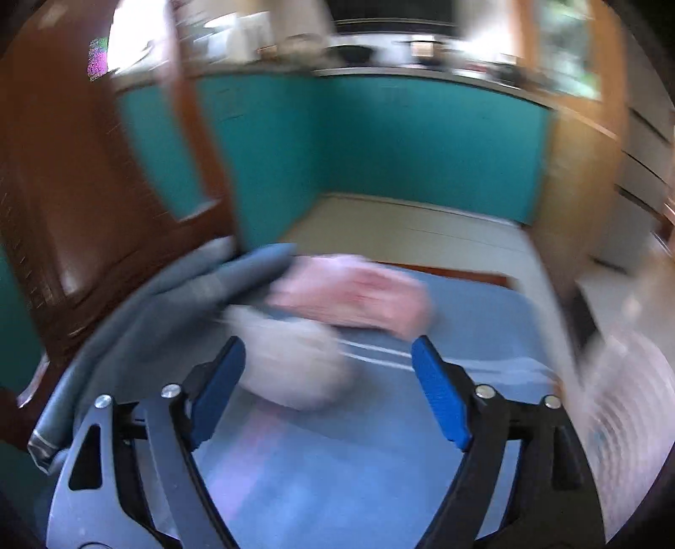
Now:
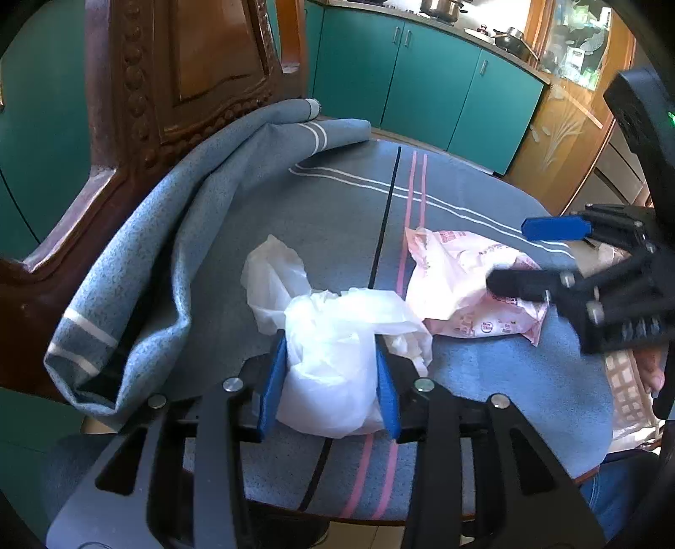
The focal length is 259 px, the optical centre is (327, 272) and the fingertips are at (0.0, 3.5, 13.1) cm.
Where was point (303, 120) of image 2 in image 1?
[199, 273]
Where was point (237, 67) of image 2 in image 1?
[125, 249]
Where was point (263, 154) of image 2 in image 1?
[153, 324]
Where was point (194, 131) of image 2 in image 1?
[92, 321]
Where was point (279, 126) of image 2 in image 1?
[165, 294]
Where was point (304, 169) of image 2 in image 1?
[217, 312]
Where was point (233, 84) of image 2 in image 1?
[123, 265]
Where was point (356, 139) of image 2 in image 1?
[268, 274]
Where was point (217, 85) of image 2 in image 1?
[106, 274]
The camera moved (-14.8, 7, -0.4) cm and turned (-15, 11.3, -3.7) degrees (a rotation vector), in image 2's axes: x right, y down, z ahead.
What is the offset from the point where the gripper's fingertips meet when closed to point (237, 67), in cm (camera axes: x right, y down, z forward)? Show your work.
Match in image 1: (125, 249)
Lens distortion: too large to triangulate
Estimated depth ≈ 13.3 cm
Right of the camera ≈ -6.4 cm
Down from the camera ≈ -14.5 cm
Offset = (right, down, depth) − fingertips = (-6.4, -14.5, 13.3) − (0.0, 3.5, 13.1) = (-6.4, -18.0, 0.2) cm
Between the fingers? no
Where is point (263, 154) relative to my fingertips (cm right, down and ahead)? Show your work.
Match in image 1: (153, 324)
Lens distortion: too large to triangulate
Estimated depth ≈ 15.7 cm
Right of the camera ≈ -4.2 cm
Down from the camera ≈ -7.9 cm
Offset = (right, down, depth) − fingertips = (-4.2, -7.9, 15.7) − (0.0, 3.5, 13.1) = (-4.2, -11.4, 2.6) cm
Between the fingers? no
